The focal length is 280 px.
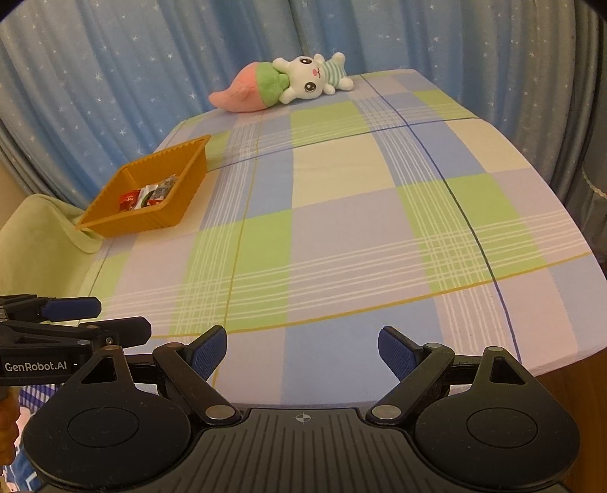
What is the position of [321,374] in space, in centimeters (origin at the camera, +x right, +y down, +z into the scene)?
(1.7, 10.1, 24.3)

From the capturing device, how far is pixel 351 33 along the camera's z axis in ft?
2.242

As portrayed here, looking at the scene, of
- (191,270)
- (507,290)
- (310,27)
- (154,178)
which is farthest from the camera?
(310,27)

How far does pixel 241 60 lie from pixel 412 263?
0.913m

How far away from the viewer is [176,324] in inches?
12.51

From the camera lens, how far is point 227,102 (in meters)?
0.664

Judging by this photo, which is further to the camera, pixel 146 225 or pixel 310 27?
pixel 310 27

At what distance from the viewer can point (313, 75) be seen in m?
0.590

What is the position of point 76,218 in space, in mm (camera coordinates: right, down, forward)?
(-1140, -223, 1082)

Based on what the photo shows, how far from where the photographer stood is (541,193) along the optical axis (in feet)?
0.952

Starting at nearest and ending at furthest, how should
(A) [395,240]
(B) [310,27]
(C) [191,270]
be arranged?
1. (A) [395,240]
2. (C) [191,270]
3. (B) [310,27]

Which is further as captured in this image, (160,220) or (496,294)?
(160,220)

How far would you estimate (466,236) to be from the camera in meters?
0.289

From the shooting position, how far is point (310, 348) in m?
0.261

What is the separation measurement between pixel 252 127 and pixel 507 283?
60.3 centimetres

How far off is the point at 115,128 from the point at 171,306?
3.166 ft

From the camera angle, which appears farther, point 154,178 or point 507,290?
point 154,178

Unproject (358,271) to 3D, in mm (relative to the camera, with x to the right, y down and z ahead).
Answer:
(60, 10, 301)

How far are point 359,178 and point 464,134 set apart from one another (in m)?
0.234

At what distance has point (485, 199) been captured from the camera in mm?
313

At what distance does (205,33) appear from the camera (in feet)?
2.114

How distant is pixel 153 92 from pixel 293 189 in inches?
32.10

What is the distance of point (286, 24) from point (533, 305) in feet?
2.919
